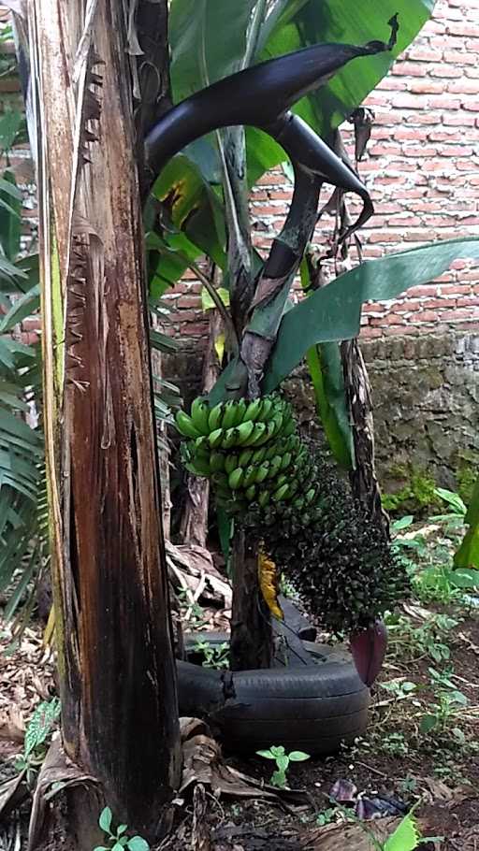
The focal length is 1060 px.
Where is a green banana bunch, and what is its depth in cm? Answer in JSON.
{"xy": [249, 454], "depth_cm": 263.6}
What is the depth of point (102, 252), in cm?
233.3
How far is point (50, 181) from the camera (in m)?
2.32
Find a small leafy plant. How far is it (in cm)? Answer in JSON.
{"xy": [37, 738], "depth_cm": 287.4}
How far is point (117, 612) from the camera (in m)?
2.40
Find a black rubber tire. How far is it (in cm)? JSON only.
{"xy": [278, 702], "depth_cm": 300.0}
